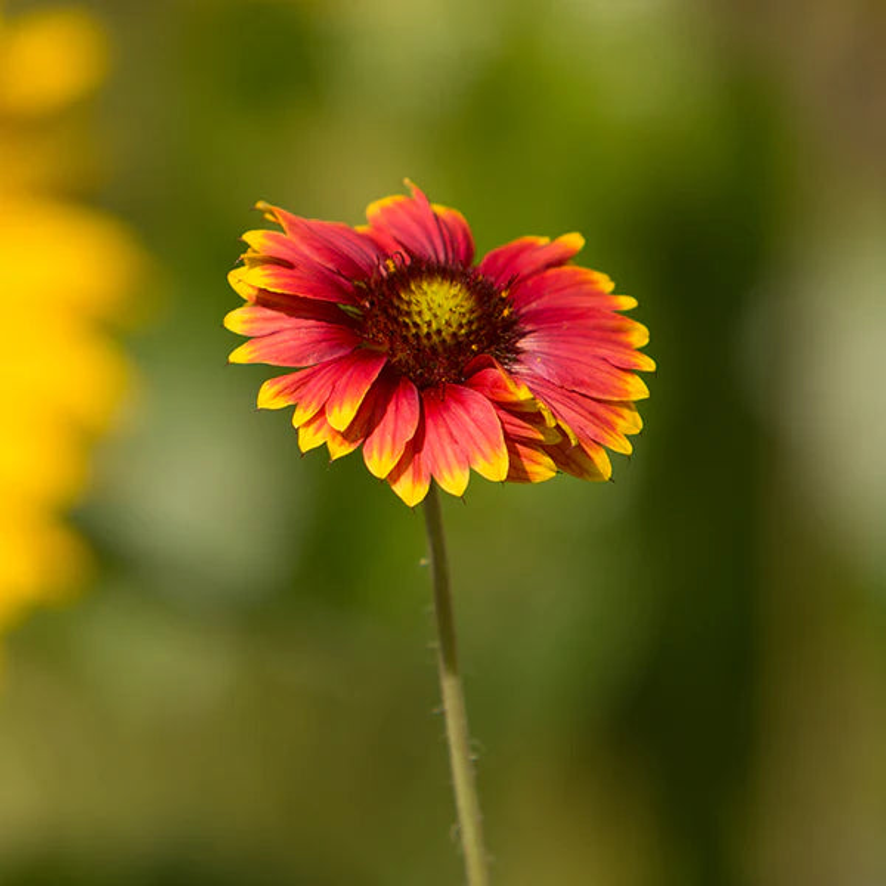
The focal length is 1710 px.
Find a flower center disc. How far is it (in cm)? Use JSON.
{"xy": [437, 321], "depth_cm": 28.2}
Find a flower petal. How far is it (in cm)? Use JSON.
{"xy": [575, 369], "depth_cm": 26.4}
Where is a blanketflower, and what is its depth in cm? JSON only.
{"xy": [440, 346], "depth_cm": 27.6}
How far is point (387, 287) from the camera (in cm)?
28.8
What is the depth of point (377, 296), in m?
0.283
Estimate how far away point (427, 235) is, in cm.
28.9
